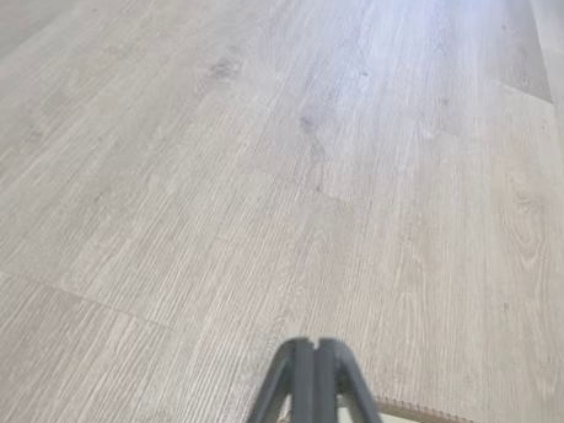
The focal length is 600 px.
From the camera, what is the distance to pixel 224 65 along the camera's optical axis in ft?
3.416

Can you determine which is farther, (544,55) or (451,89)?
(544,55)

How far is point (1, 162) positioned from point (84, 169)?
0.300 feet

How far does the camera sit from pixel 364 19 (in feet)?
4.430

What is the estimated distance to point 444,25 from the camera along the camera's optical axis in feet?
4.790

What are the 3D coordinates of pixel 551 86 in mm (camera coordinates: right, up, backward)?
(620, 290, -1384)

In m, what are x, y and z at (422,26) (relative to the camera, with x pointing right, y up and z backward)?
(0.322, 0.424, -1.418)

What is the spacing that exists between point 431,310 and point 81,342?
41.6 centimetres

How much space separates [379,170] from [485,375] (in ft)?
1.228

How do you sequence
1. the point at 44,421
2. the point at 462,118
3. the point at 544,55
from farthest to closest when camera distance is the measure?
the point at 544,55 → the point at 462,118 → the point at 44,421

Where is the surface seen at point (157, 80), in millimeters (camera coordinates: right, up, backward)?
(-188, 197, -960)

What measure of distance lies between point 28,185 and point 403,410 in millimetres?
516

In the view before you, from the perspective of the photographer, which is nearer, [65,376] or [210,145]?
[65,376]

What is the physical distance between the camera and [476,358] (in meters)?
0.705

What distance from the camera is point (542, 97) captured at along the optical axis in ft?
4.349

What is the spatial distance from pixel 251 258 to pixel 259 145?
232mm

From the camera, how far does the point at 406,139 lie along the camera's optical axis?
1.032 metres

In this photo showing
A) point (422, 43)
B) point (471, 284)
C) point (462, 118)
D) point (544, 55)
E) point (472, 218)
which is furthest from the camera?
point (544, 55)

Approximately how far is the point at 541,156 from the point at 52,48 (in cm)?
86.1

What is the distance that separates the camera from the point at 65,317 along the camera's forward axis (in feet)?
1.997

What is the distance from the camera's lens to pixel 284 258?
2.449ft

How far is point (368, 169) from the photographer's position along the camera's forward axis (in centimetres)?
93.9
